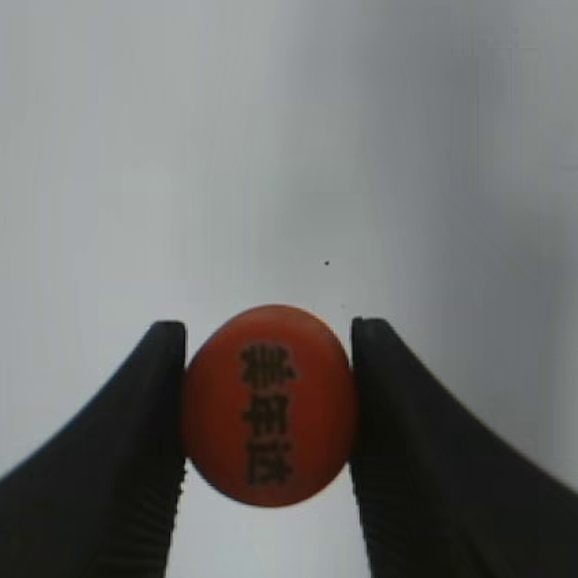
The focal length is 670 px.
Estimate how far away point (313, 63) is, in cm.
23.4
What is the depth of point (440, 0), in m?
0.231
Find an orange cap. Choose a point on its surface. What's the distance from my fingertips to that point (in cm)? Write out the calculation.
Where the fingertips would meet: at (271, 374), depth ≈ 12.1 cm
Orange cap: at (269, 405), depth ≈ 9.8 cm
Forward = object depth − fingertip depth = 9.8 − 12.1 = -2.3 cm
Right of the fingertips ≈ 0.0 cm
Down from the fingertips ≈ 0.0 cm
Straight-line distance = √(forward² + right² + down²) = √((-2.3)² + 0.0² + 0.0²) = 2.3 cm
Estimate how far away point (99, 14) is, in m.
0.242
